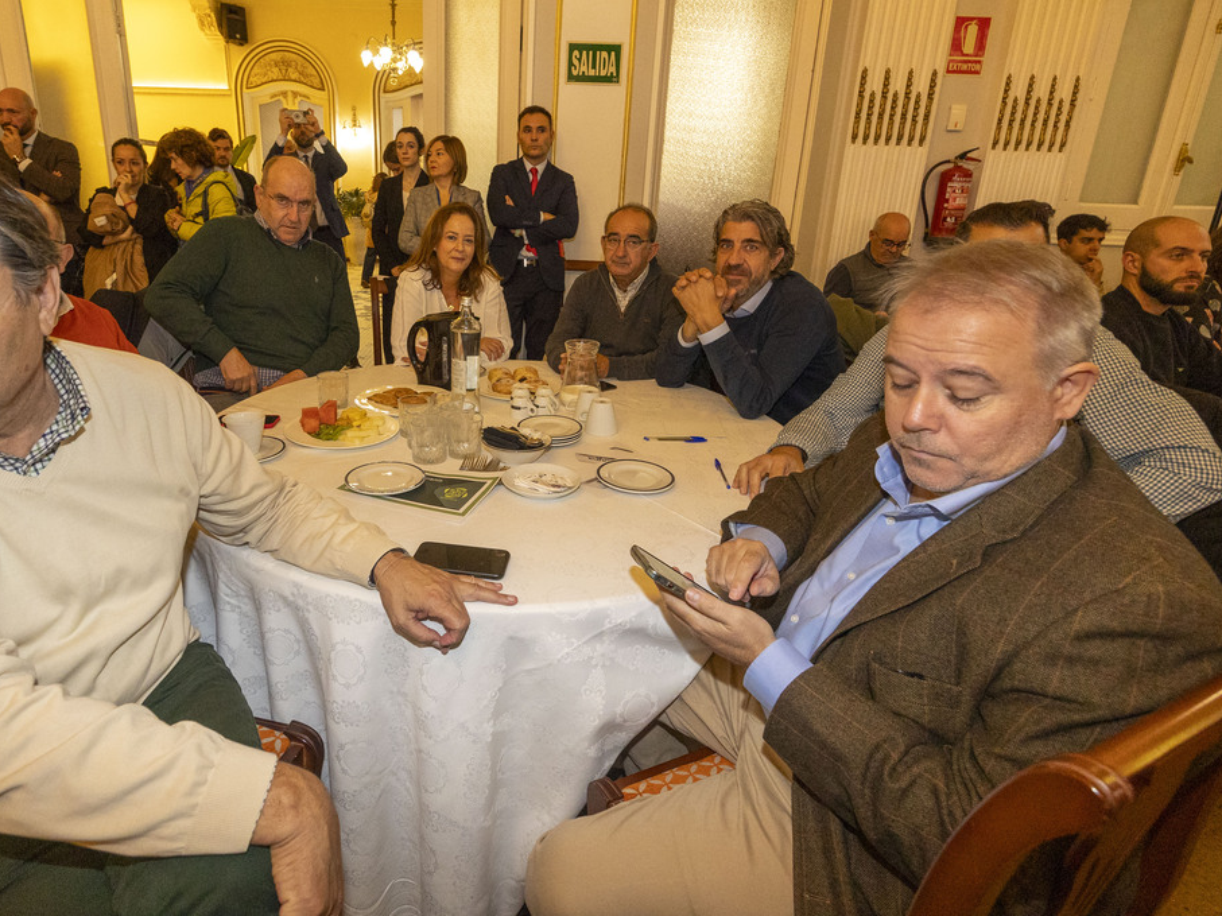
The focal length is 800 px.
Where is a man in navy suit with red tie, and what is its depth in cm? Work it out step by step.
Position in the image: (532, 232)
Edges: (528, 357), (532, 105)
Apparent span = √((532 - 528)² + (357 - 105)²) = 252 px
Actual span ≈ 119.5 cm
Distance from the camera = focal length × actual span / apparent span = 800 × 119.5 / 252 = 379.4 cm
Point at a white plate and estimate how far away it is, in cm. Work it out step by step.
Position in the image: (342, 439)
Edges: (286, 437), (398, 431)
Apparent span = √((398 - 286)² + (437 - 431)²) = 112 px
Actual span ≈ 24.6 cm
Distance from the camera = focal length × actual span / apparent span = 800 × 24.6 / 112 = 175.7 cm
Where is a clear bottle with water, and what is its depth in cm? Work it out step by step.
Position in the image: (465, 353)
Edges: (465, 299), (472, 404)
Apparent span = √((472 - 465)² + (404 - 299)²) = 105 px
Actual span ≈ 26.0 cm
Distance from the camera = focal length × actual span / apparent span = 800 × 26.0 / 105 = 198.1 cm
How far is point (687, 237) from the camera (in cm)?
442.9
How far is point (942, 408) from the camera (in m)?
1.091
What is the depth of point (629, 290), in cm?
268.8
